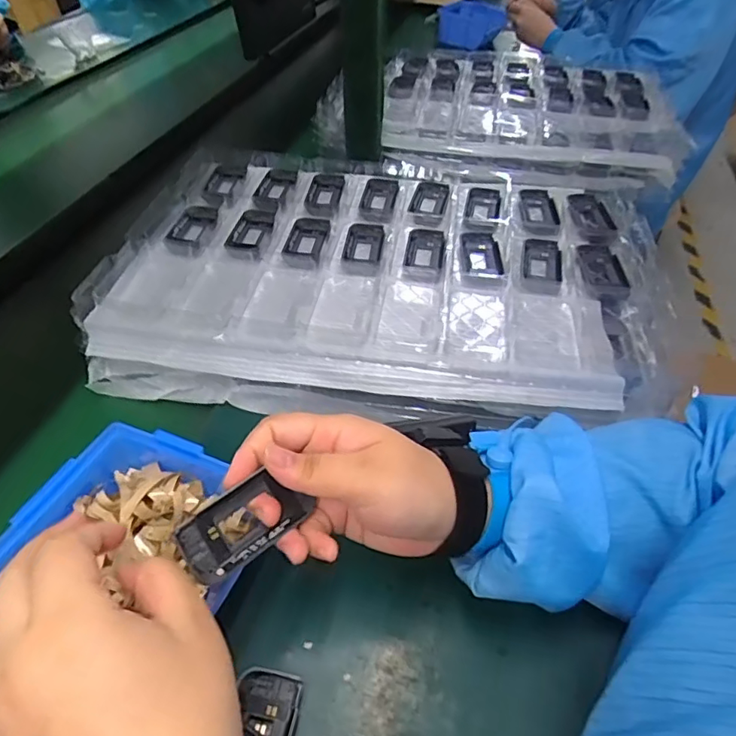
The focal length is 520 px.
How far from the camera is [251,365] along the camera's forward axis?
1.423 ft

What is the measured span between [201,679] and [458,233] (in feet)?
1.452

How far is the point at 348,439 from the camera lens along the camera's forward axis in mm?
297

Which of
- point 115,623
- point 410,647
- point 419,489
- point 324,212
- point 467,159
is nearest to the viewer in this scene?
point 115,623

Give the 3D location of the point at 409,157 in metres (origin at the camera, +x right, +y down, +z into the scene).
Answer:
(0.060, -0.302, 0.743)

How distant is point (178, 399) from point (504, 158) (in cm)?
53.6

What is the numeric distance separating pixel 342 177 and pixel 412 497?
1.451ft

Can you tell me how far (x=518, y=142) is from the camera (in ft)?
2.296

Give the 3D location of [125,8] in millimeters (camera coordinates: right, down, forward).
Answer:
(-699, -1038, 1512)

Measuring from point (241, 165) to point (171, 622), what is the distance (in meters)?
0.556

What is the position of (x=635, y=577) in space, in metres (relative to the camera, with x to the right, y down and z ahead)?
(0.171, 0.134, 0.332)

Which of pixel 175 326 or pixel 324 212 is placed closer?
pixel 175 326

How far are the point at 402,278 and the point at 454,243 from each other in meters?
0.071

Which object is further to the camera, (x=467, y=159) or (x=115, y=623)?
(x=467, y=159)

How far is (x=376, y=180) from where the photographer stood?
1.985 ft

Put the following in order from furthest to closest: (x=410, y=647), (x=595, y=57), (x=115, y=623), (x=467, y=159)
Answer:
(x=595, y=57) → (x=467, y=159) → (x=410, y=647) → (x=115, y=623)

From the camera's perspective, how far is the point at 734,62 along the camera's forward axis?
0.866 metres

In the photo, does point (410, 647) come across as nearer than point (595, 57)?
Yes

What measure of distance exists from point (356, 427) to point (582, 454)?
14.9cm

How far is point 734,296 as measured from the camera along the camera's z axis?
5.391 feet

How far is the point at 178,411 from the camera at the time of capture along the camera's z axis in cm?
48.1

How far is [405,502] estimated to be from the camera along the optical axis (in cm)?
27.9

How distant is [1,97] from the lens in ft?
3.255
